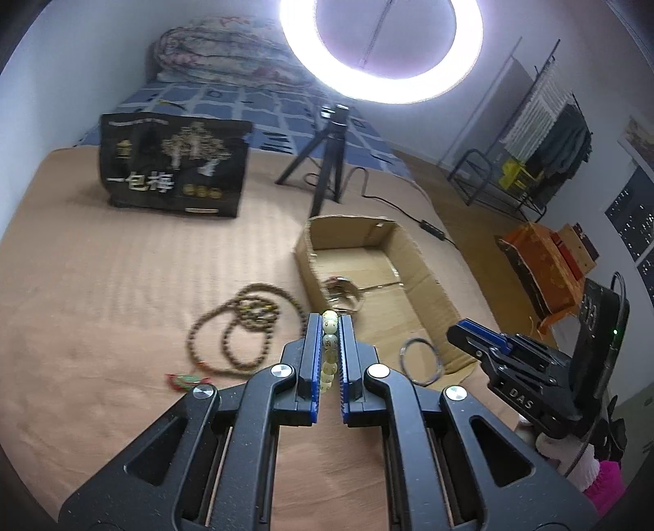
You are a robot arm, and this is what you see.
Tell me which of the spot at pixel (463, 126) and the small red-green charm near (185, 381) sits nearer to the lens. -> Between the spot at pixel (463, 126) and the small red-green charm near (185, 381), the one that comes first in depth is the small red-green charm near (185, 381).
Tell me which of the spot at pixel (220, 371) and the spot at pixel (503, 334) sits nearer to the lens. -> Between the spot at pixel (220, 371) and the spot at pixel (503, 334), the one that comes first in depth is the spot at pixel (503, 334).
Tell me which of the spot at pixel (292, 66) and the spot at pixel (407, 295) sits nearer to the lens. -> Between the spot at pixel (292, 66) and the spot at pixel (407, 295), the one that comes first in depth is the spot at pixel (407, 295).
Tell me which of the spot at pixel (381, 170) and the spot at pixel (217, 208) sits nearer to the lens. -> Between the spot at pixel (381, 170) and the spot at pixel (217, 208), the one that comes first in depth is the spot at pixel (217, 208).
Length of the straight line joining the spot at pixel (217, 208) and the small red-green charm near (185, 381)? (Unit: mm) -> As the crow flies, the spot at pixel (217, 208) to the small red-green charm near (185, 381) is 238 mm.
